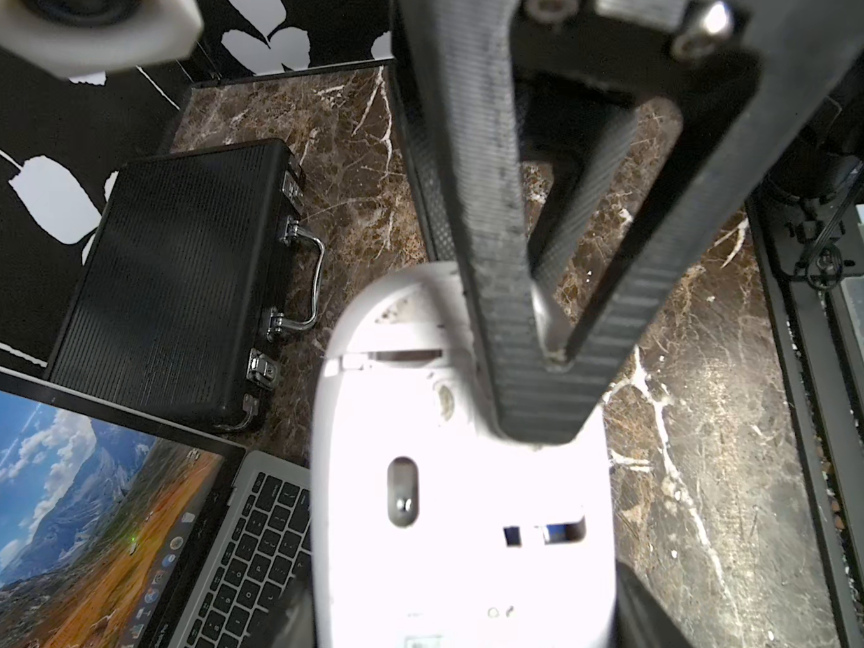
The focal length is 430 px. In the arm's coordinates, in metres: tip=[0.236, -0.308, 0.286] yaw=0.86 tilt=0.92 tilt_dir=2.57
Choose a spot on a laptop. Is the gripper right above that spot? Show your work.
Laptop: at (88, 544)
Where the gripper would land: (466, 580)
Gap right in the image ≈ -0.312 m
Gap up in the image ≈ 0.013 m
Image right, in the arm's axes = (cos(yaw), sin(yaw)) = (cos(0.86), sin(0.86)) = (0.652, 0.758)
Image up, in the arm's axes = (-sin(yaw), cos(yaw)) = (-0.758, 0.652)
Move = gap right × image right + gap up × image up = -0.312 × (0.652, 0.758) + 0.013 × (-0.758, 0.652) = (-0.213, -0.228) m
New position = tip + move = (0.236, -0.308) + (-0.213, -0.228) = (0.023, -0.536) m
Distance to move = √((-0.213)² + (-0.228)²) = 0.312 m
Lined up (within 0.02 m)? 0.312 ≥ 0.02, so no
